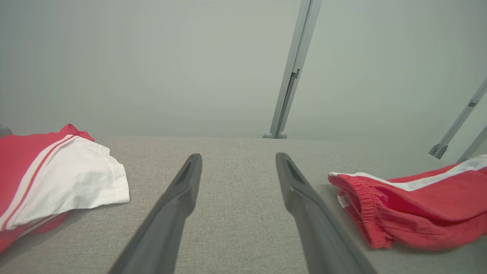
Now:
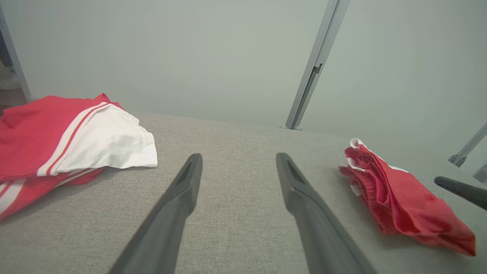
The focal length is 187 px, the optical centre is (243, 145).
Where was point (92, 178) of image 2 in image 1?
[57, 223]
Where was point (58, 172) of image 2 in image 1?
[16, 225]
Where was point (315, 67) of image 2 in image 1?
[293, 73]
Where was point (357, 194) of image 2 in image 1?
[344, 205]
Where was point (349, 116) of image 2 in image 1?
[332, 117]
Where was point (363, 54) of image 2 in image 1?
[339, 57]
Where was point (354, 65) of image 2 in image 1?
[331, 68]
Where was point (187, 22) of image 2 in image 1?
[158, 37]
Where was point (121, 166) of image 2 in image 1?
[89, 205]
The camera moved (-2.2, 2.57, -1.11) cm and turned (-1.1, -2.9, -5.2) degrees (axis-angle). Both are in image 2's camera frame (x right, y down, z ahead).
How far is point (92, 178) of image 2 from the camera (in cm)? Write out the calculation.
Same point in image 1: (57, 223)
Lens distortion: too large to triangulate
Estimated depth ≈ 22.8 cm
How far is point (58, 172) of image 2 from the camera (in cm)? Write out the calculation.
Same point in image 1: (16, 225)
Lens distortion: too large to triangulate
Estimated depth ≈ 18.8 cm
